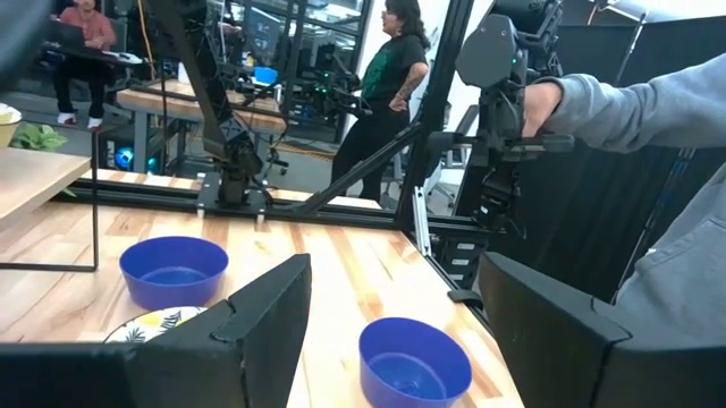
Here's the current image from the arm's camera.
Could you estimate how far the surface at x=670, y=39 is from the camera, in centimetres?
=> Estimated at 201.8 cm.
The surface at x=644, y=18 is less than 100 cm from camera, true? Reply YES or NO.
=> NO
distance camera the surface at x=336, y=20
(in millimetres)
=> I'd say 3779 mm.
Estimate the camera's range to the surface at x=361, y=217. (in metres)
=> 0.841 m from the camera.
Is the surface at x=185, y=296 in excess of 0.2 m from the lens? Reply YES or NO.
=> YES
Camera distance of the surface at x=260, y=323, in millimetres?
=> About 66 mm from the camera.
